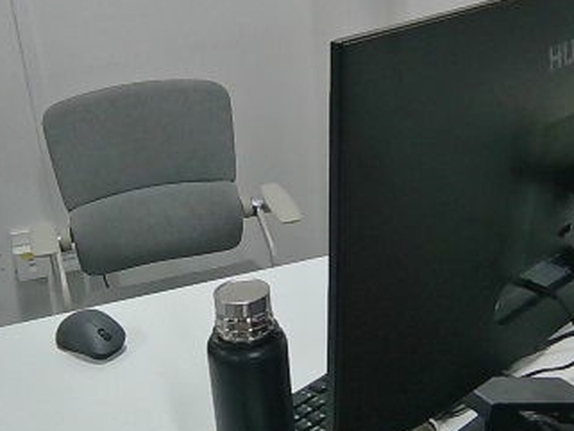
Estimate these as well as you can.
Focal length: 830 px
Operator: does the camera sit more than 6 m from the spot at <202, 6>
(yes/no)
Robot: no
Operator: Judging by depth only, is the spot at <160, 34> nearer to the viewer than the spot at <304, 324>? (yes/no)
Robot: no
Operator: distance camera the spot at <104, 65>
Robot: roughly 2.28 m
Operator: Is the camera more than 1.8 m away from the spot at <18, 303>? (yes/no)
Robot: yes
Operator: Any idea how far the spot at <160, 34> is from the spot at <2, 97>?
Robot: roughly 0.46 m
Operator: 5 m — is the spot at <2, 97> closer than that to the camera? (yes/no)
Robot: yes
Operator: I want to know how far the spot at <49, 61> is from the camera.
Robot: roughly 2.22 m
